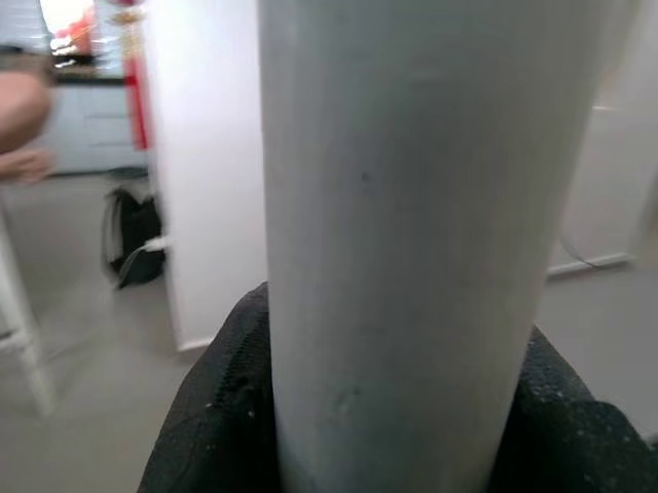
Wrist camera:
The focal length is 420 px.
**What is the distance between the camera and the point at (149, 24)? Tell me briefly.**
Estimated at 0.908 m.

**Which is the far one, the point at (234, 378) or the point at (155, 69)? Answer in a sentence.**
The point at (155, 69) is deeper.

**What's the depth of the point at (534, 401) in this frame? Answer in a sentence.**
It's about 0.060 m away.

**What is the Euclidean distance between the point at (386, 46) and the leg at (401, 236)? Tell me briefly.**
Just about 0.024 m.

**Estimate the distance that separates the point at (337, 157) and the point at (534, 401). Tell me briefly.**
Best guess: 0.045 m.

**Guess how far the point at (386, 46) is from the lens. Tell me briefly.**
Maybe 0.051 m.

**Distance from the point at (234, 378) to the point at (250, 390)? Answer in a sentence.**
I'd say 0.003 m.

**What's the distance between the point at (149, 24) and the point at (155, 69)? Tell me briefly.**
Looks like 0.092 m.

